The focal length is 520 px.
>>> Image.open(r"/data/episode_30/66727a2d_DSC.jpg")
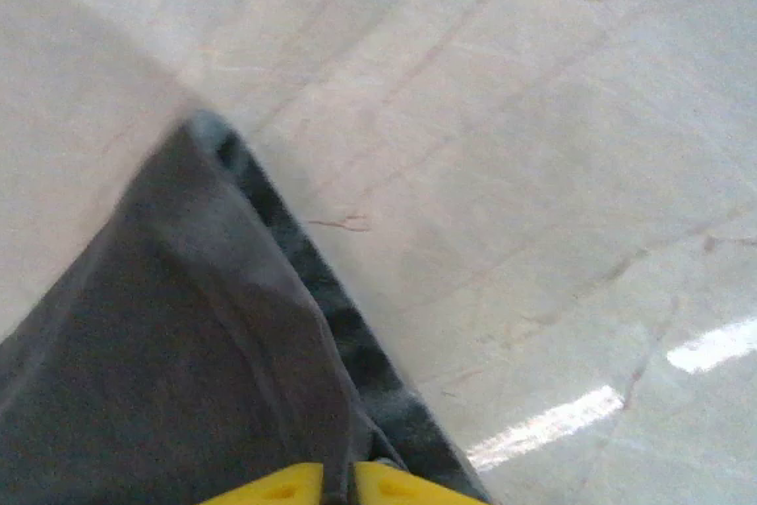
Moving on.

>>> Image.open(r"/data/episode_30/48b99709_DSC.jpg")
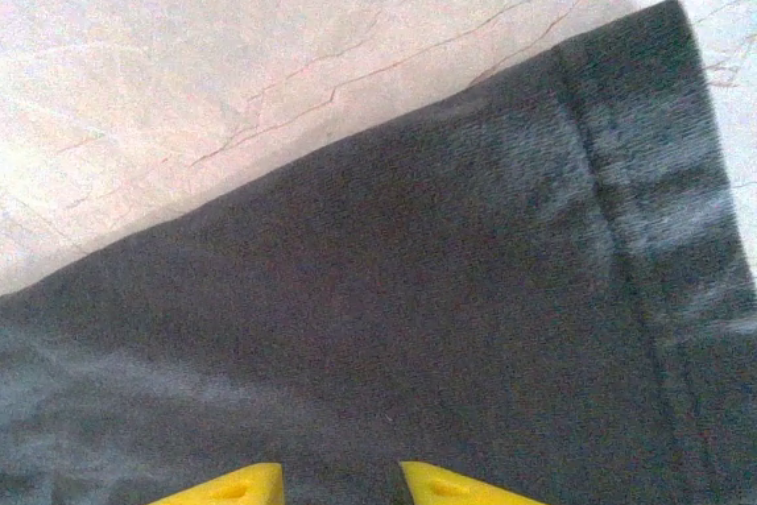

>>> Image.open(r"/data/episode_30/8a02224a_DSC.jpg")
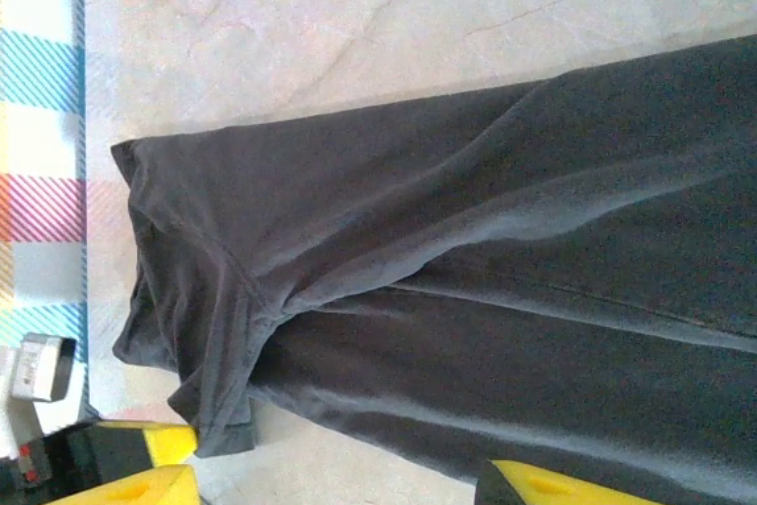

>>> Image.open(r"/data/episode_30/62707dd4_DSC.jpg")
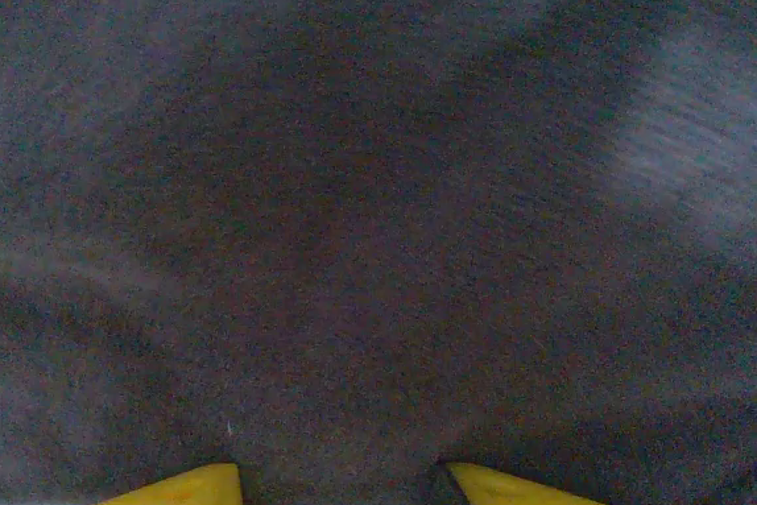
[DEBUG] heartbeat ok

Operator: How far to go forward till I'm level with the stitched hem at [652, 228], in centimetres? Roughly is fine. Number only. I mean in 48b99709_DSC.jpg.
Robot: 5
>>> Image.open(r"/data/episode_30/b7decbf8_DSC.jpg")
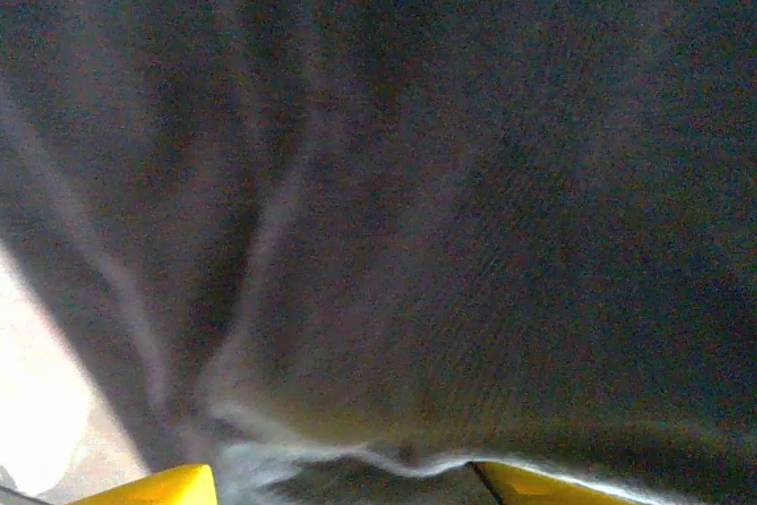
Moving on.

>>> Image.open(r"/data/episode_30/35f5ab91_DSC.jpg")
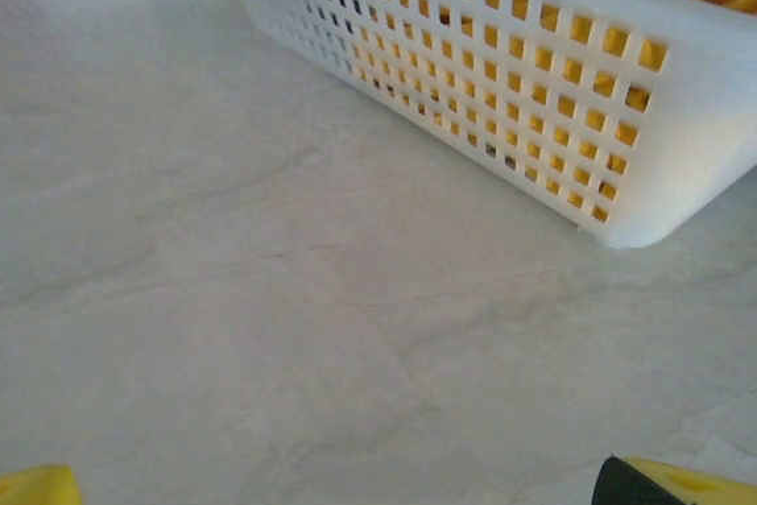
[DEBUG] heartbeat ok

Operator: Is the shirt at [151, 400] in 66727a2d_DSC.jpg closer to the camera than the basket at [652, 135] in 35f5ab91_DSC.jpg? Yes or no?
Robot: No.
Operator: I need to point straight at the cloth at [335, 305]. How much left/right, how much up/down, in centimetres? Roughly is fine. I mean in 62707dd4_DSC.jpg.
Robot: left: 0 / up: 4
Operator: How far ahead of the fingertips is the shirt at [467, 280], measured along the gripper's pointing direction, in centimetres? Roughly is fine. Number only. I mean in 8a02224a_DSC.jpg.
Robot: 18
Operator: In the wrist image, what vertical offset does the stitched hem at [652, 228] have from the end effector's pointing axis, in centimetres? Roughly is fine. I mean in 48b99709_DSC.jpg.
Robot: up: 3
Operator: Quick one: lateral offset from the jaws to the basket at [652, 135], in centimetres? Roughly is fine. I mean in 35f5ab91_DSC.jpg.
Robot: right: 9
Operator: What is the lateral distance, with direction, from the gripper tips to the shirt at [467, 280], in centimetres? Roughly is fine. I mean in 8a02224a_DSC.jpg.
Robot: right: 7
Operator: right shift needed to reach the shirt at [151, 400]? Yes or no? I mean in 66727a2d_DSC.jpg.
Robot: No.
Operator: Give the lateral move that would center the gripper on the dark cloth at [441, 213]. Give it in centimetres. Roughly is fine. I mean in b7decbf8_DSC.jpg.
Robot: right: 2
